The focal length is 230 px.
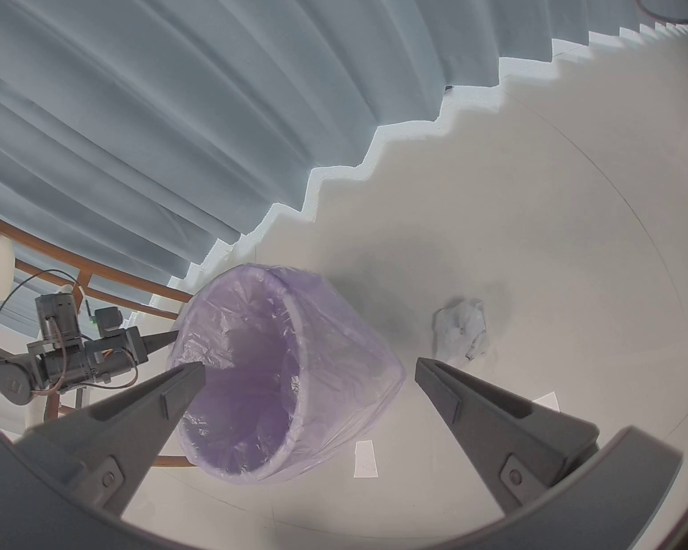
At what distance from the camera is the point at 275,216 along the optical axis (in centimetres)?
62.5

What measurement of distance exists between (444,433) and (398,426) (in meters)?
0.068

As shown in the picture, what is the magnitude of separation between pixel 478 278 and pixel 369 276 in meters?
0.187

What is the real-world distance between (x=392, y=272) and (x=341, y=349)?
0.238 meters

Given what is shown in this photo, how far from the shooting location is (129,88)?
0.241m

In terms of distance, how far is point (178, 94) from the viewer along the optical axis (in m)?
0.256

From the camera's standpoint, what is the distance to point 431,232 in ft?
1.290

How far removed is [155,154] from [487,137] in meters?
0.683

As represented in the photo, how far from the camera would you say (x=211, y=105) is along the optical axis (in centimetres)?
30.8

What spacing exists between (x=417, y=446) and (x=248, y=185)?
2.131ft

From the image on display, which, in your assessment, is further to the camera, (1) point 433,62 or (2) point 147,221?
(2) point 147,221

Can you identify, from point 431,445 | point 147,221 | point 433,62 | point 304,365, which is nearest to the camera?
point 304,365

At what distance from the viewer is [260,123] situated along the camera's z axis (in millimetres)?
401

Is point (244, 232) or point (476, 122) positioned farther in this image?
point (244, 232)

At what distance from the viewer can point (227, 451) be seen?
8.01 inches

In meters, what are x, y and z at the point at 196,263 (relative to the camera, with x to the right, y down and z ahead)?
(-0.527, -0.033, 0.722)

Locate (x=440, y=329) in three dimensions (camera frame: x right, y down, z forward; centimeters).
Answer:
(13.8, 7.7, 31.9)

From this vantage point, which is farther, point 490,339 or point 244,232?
point 244,232

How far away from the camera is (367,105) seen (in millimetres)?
434

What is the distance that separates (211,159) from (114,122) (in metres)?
0.231

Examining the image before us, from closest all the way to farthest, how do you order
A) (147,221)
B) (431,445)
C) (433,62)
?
(431,445) → (433,62) → (147,221)

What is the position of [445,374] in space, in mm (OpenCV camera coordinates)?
(39, 38, 83)

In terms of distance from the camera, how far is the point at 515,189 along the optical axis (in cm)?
32.7
